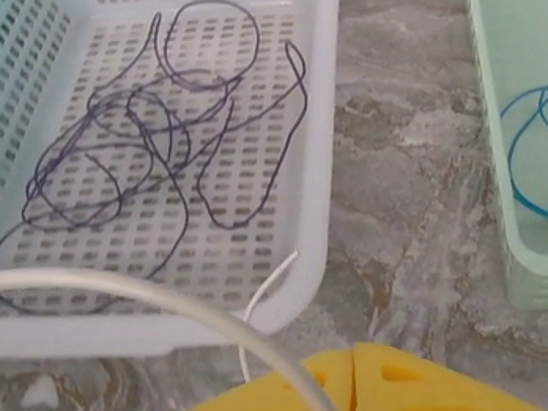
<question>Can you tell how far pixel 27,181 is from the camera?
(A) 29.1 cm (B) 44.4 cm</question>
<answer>(B)</answer>
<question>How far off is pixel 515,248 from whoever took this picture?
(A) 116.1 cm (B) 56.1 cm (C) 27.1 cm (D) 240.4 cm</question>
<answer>(C)</answer>
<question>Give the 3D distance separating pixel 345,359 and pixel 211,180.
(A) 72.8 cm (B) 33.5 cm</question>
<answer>(B)</answer>
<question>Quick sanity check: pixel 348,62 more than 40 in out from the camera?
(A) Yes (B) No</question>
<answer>(B)</answer>
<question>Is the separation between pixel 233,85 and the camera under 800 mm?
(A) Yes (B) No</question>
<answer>(A)</answer>
